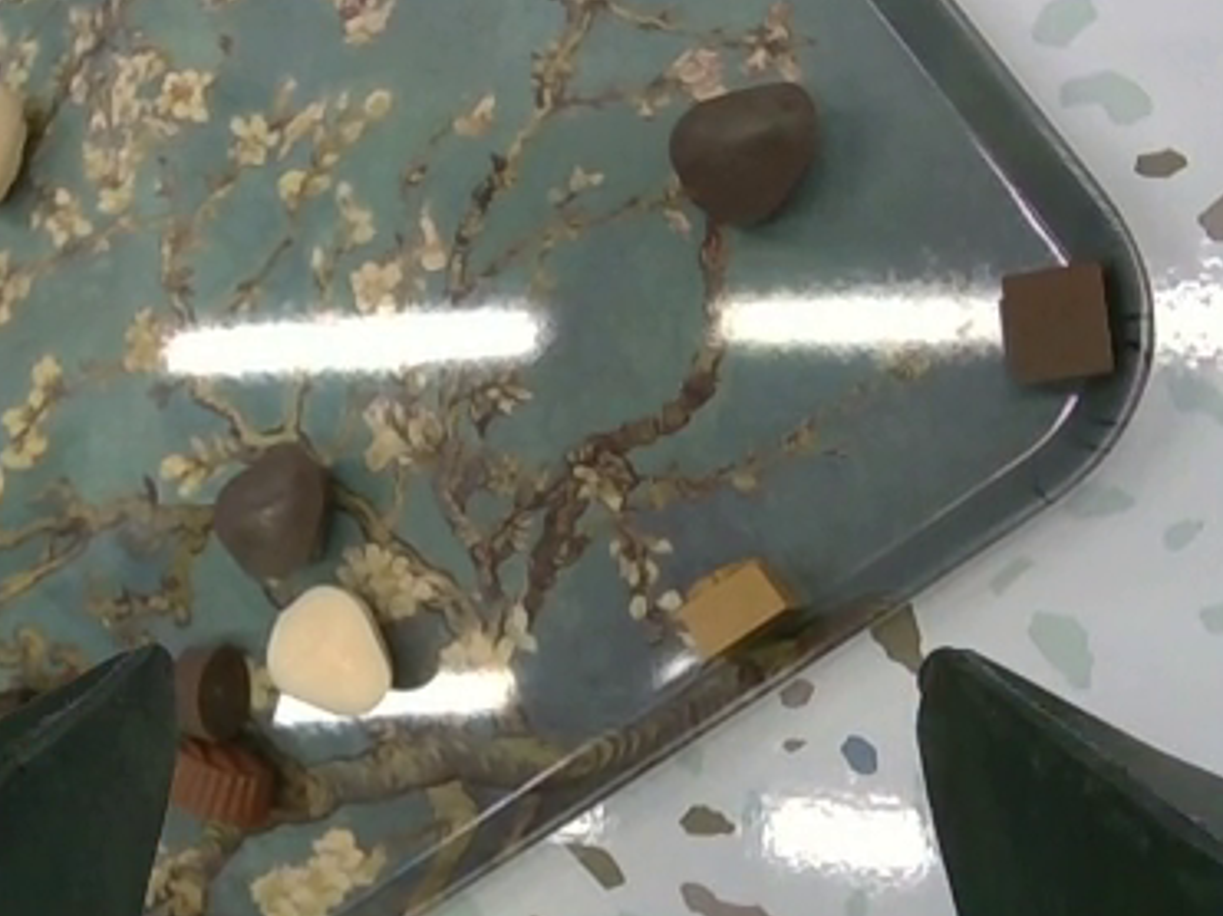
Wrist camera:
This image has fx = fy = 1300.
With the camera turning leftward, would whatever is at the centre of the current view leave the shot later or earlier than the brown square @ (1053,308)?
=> Later
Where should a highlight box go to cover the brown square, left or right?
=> Right
